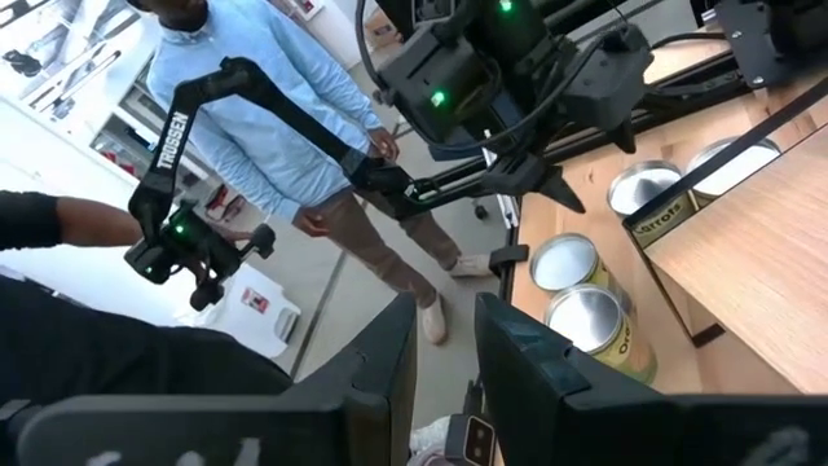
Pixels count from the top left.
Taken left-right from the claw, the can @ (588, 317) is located 0.141 metres to the right.
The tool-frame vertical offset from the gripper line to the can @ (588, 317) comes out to 0.134 metres down.
